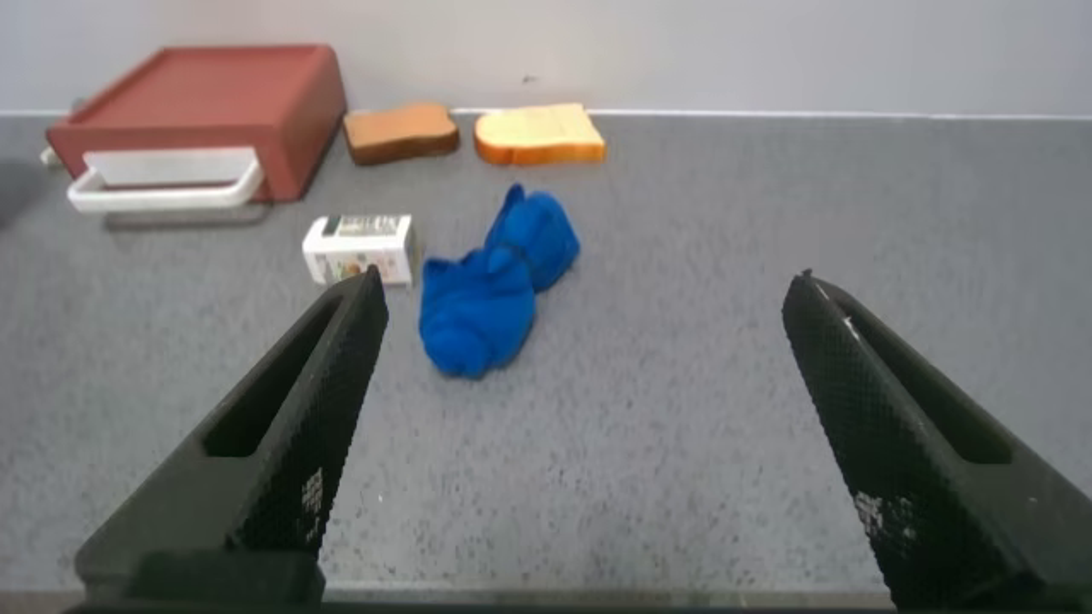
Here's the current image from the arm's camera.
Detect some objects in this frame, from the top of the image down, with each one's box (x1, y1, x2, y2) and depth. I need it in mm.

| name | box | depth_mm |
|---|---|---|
| red box | [46, 44, 346, 201] | 512 |
| yellow bread slice | [474, 104, 606, 165] | 591 |
| brown bread slice | [345, 104, 459, 165] | 587 |
| blue cloth | [485, 184, 580, 292] | 404 |
| small white box | [302, 215, 418, 285] | 410 |
| blue cloth | [420, 249, 534, 379] | 346 |

